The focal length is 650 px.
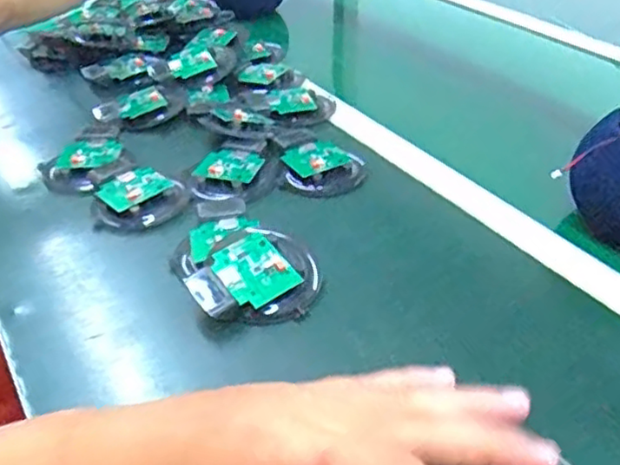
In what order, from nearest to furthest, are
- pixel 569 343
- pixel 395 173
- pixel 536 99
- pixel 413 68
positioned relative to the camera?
pixel 569 343, pixel 395 173, pixel 536 99, pixel 413 68

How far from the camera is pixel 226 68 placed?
2.675 ft

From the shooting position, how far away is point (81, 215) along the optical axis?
0.612 meters

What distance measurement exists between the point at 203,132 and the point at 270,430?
0.524 meters

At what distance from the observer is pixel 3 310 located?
506mm

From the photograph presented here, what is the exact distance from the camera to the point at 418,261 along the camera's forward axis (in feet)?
1.790

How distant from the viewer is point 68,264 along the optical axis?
556mm

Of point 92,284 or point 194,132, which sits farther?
point 194,132

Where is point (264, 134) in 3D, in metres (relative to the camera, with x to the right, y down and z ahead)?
(-0.049, -0.106, 0.697)

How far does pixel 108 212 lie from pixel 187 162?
11.1cm

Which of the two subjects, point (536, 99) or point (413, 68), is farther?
point (413, 68)

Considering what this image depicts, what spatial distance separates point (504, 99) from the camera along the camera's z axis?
99.5cm

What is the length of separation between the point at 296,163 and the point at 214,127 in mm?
114

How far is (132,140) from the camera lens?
0.717m

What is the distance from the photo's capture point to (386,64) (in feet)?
3.869

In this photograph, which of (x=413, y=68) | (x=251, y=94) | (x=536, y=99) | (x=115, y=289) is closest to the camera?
(x=115, y=289)

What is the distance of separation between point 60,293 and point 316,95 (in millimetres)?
390

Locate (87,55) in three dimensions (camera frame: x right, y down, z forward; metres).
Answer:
(-0.303, -0.241, 0.878)

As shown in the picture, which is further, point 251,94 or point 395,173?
point 251,94

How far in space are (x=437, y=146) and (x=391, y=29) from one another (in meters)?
0.265

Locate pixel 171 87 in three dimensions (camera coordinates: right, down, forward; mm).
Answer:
(-172, -181, 804)

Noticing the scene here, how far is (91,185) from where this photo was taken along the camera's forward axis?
2.109ft

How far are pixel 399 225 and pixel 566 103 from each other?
0.491 m
